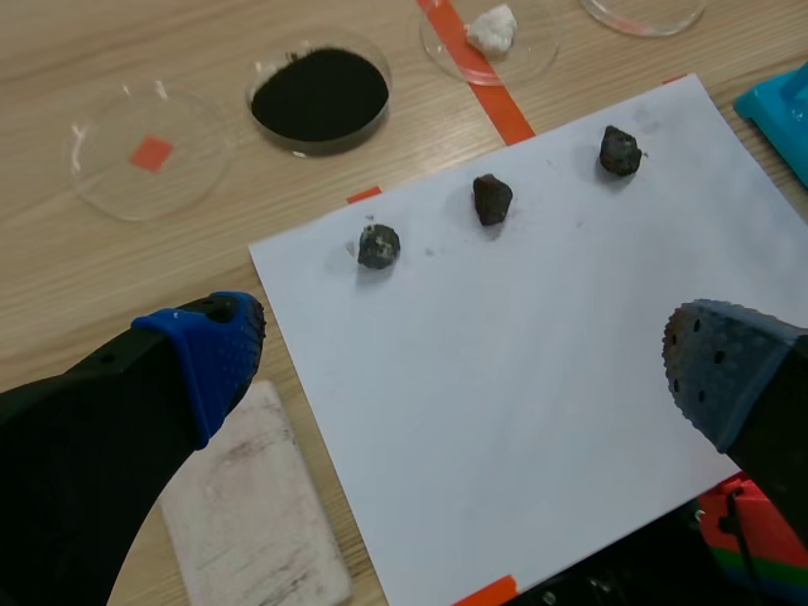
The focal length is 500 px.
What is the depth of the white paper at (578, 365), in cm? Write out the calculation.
Actual span ≈ 21.3 cm
Endpoints: (493, 151), (642, 525)
Span in the image = √((642 - 493)² + (525 - 151)²) = 403 px
Depth = focal length × actual span / span in the image = 500 × 21.3 / 403 = 26.4 cm
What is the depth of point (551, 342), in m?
0.26
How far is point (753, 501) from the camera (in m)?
0.22
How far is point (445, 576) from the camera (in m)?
0.22
